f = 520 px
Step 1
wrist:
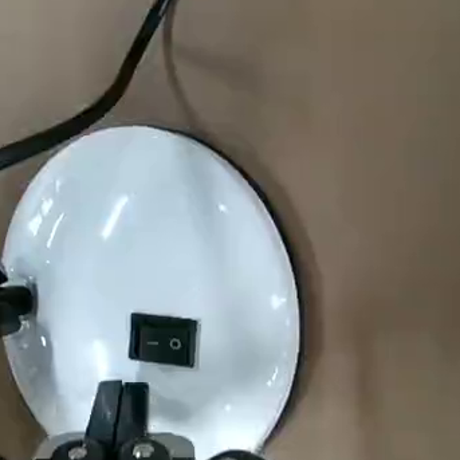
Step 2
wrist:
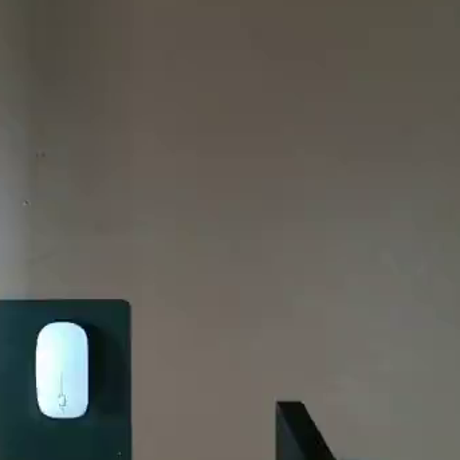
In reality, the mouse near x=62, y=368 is 5.8 cm wide.
